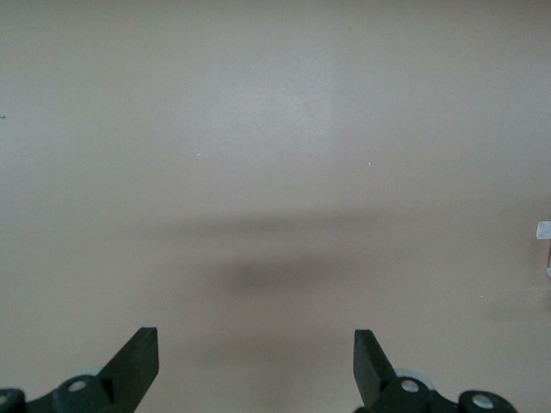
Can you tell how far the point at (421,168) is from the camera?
Around 53.9 centimetres.
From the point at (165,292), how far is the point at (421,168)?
Around 47.6 centimetres.
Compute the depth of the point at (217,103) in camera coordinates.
Around 52.1 centimetres.
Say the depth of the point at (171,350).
Around 58.9 centimetres.
